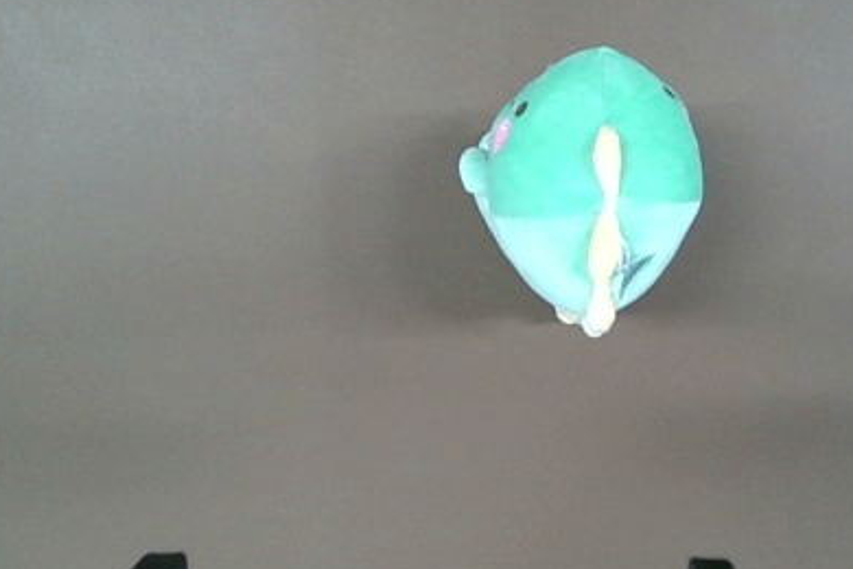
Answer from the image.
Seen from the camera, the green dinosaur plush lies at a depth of 37.2 cm.
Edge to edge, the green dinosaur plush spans 11.0 cm.
